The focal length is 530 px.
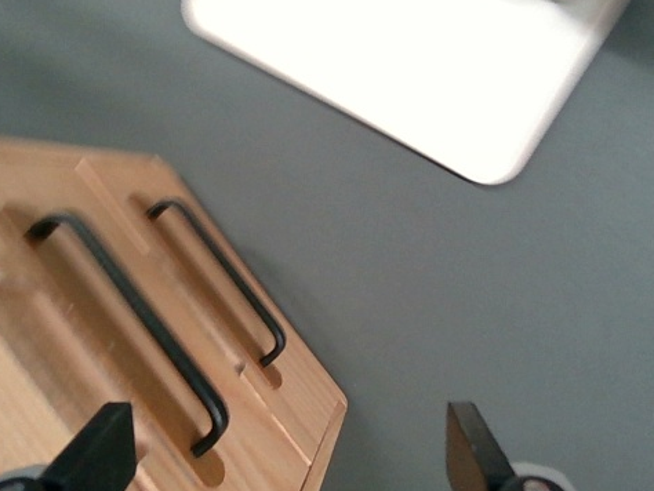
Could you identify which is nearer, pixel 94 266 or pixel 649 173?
pixel 94 266

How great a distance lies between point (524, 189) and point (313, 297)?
9.55 inches

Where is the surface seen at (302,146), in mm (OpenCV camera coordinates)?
(-26, -104, 555)

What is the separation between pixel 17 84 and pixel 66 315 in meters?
0.434

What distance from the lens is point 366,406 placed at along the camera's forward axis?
58.5 centimetres

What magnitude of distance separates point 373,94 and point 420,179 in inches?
3.89

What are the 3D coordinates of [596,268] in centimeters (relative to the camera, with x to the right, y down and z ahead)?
(26.4, 2.2, 52.4)

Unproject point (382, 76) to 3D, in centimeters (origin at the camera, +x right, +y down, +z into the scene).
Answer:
(5.6, -17.0, 53.1)

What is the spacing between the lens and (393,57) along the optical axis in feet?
1.726

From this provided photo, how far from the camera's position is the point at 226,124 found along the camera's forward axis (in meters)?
0.566

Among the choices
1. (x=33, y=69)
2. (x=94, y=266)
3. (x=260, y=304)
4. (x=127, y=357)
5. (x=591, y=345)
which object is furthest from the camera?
(x=33, y=69)

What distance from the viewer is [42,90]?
597 millimetres

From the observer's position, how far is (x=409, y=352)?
0.568 meters

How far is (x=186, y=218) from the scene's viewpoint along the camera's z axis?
495mm

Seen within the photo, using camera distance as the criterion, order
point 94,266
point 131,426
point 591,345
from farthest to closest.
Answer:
point 591,345
point 94,266
point 131,426

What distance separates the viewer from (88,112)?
59.0cm

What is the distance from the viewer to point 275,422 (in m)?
0.421

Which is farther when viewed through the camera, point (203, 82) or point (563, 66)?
point (203, 82)

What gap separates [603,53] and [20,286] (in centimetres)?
51.8

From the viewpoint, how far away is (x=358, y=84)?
53.5 cm

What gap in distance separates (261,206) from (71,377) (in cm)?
31.9

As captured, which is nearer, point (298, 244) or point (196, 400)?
point (196, 400)

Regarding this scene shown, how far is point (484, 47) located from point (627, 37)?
0.128 metres
